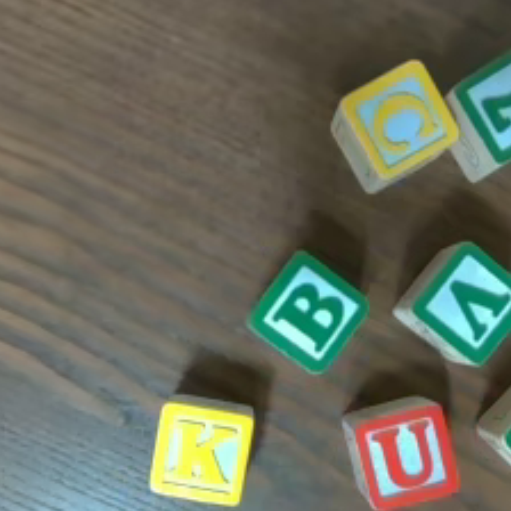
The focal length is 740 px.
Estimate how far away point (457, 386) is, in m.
0.272
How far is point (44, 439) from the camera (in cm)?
26.9
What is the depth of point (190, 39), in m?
0.264
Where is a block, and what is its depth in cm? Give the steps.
Position in the image: (466, 304)
Endpoints: (424, 272), (505, 336)
Apparent span = sqrt((505 - 424)**2 + (336 - 272)**2) = 103 px
True span ~ 3.3 cm
Depth = focal length * true span / apparent span = 740 * 3.3 / 103 = 23.7 cm
